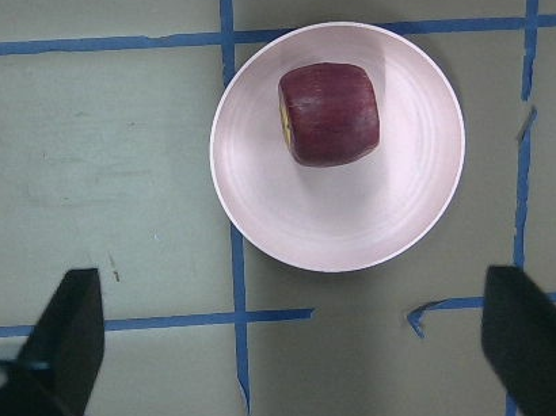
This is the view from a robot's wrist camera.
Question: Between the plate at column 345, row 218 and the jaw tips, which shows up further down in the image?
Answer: the jaw tips

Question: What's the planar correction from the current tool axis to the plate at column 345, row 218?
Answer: right by 0.063 metres, then down by 0.109 metres

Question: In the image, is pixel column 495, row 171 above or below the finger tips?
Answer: above

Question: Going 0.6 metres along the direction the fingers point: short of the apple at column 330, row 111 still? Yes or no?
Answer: no

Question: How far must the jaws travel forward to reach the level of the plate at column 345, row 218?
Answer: 0.351 metres

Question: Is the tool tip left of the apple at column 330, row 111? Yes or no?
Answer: yes

